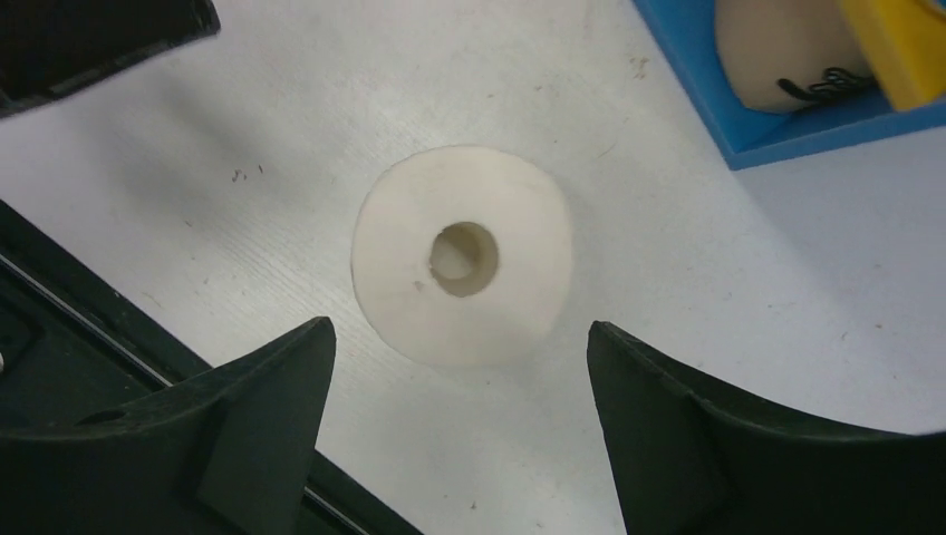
Q: Please check if the fingers are aligned to the white roll within 3 cm. (yes/no)
A: No.
Q: The distance from the gripper fingertips to the yellow board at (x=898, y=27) is what? Answer in a sentence.
A: The yellow board is located 22.7 cm from the end effector's fingertips.
Q: gripper pushed 5.5 cm where it points... still short of the white roll? (yes/no)
A: Yes.
